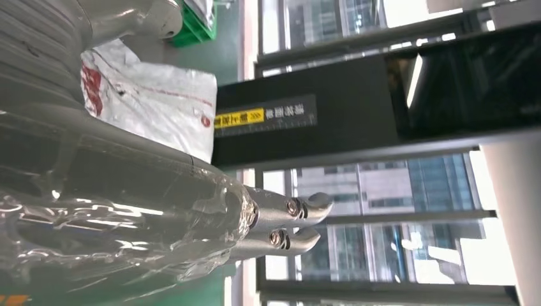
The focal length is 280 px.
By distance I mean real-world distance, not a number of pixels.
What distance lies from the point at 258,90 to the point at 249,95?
1.6 cm

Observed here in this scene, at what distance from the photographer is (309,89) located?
437 mm

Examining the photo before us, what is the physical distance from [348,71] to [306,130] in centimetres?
11.4

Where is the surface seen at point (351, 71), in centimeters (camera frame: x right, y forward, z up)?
(12.5, 42.5, 13.2)

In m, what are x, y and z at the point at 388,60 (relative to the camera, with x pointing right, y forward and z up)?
(0.178, 0.413, 0.146)

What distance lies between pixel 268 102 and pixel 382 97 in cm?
17.4

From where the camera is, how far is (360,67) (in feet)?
1.387

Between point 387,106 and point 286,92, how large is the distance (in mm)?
155

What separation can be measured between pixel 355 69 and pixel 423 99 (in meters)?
0.108

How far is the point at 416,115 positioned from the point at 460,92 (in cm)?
6.5

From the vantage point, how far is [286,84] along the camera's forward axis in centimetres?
45.1

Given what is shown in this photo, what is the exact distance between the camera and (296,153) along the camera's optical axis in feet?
1.359

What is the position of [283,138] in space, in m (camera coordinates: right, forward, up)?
(0.021, 0.427, 0.029)

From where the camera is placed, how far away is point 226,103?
0.475 meters

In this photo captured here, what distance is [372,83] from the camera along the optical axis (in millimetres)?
410

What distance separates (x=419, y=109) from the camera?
0.380 metres

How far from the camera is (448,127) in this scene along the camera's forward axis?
1.185 feet

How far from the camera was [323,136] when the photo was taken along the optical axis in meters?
0.409
